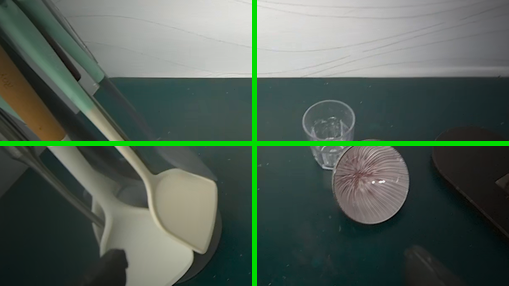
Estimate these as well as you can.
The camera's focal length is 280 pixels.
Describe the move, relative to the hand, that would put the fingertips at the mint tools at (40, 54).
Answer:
179 millimetres left, then 20 millimetres up, then 154 millimetres forward
